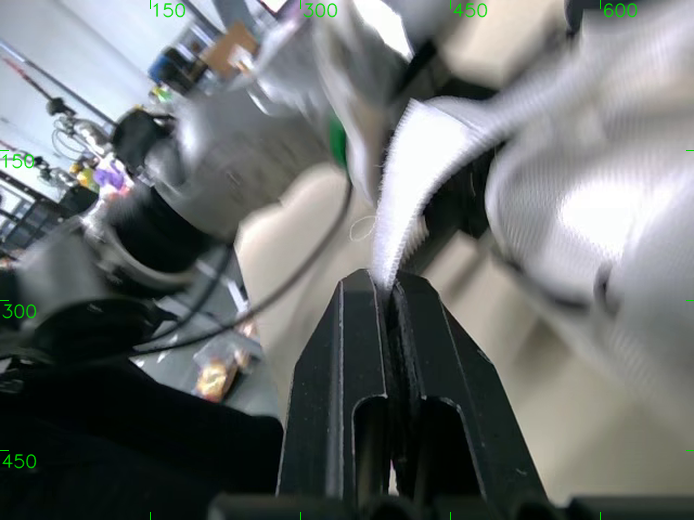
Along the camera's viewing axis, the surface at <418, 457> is 6.3 cm out.
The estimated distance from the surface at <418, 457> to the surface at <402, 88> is 10.0 cm.
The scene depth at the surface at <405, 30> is 9.9 cm.
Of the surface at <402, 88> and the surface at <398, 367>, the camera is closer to the surface at <398, 367>.
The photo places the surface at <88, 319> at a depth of 22.9 cm.
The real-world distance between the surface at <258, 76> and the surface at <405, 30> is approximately 11.0 cm.
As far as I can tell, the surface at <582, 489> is 13.1 cm from the camera.
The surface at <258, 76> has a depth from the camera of 19.0 cm.
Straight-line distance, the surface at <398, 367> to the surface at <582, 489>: 10.5 cm.
